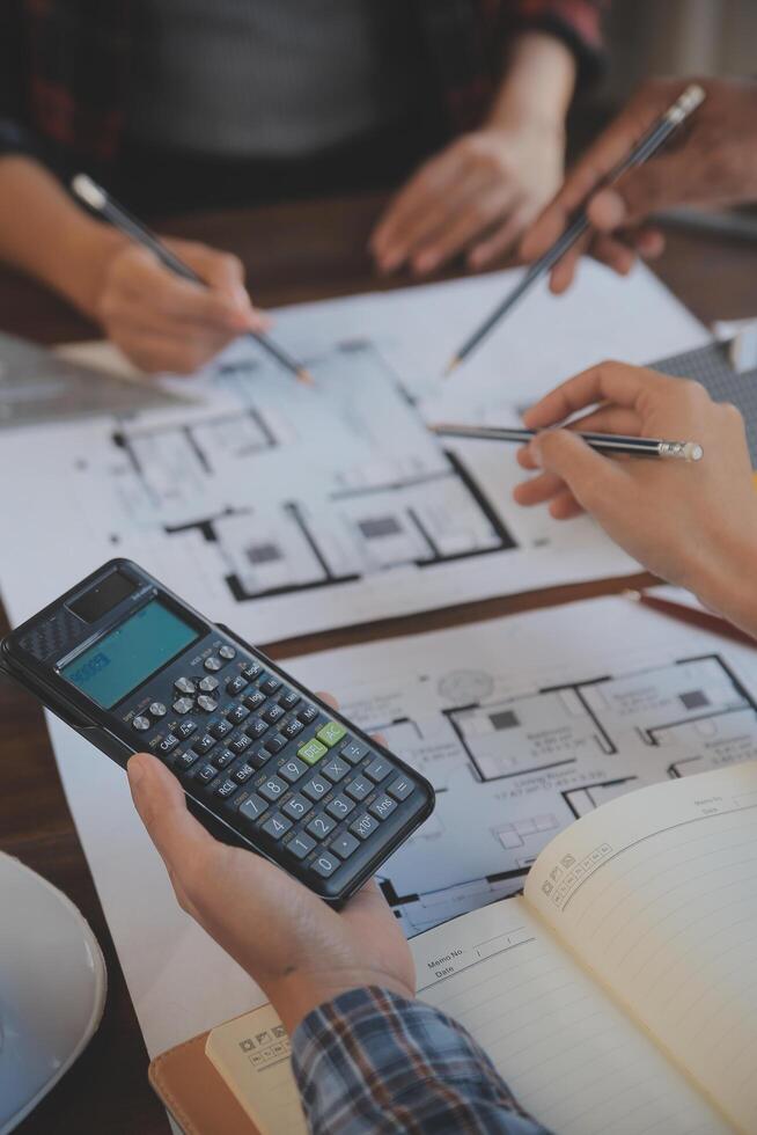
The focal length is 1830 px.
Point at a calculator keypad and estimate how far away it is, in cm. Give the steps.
Position in the image: (272, 761)
Edge pixels: (154, 685), (379, 833)
Size in pixels = √((379 - 154)² + (833 - 685)²) = 269 px
True size ≈ 9.9 cm
Distance = focal length · true size / size in pixels = 1830 · 9.9 / 269 = 67.3 cm
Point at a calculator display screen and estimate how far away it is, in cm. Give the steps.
Position in the image: (130, 654)
Edge pixels: (76, 688), (182, 620)
Size in pixels = √((182 - 76)² + (688 - 620)²) = 126 px
True size ≈ 4.7 cm
Distance = focal length · true size / size in pixels = 1830 · 4.7 / 126 = 68.3 cm
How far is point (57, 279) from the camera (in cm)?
98.3
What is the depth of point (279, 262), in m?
1.022
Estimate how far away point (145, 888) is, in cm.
68.1
